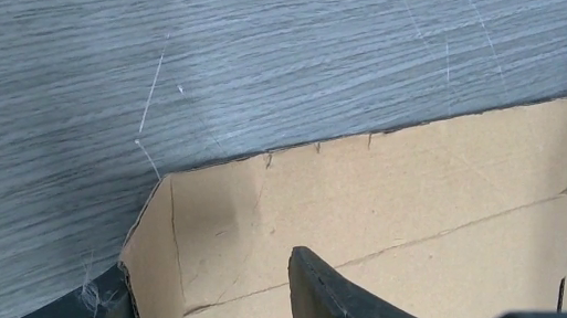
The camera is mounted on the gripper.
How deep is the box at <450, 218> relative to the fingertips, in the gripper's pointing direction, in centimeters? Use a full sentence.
Measured along the approach axis, the fingertips are short of the box at <450, 218> by 5.1 cm.
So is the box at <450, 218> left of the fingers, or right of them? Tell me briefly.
Measured against the claw, the box at <450, 218> lies right.
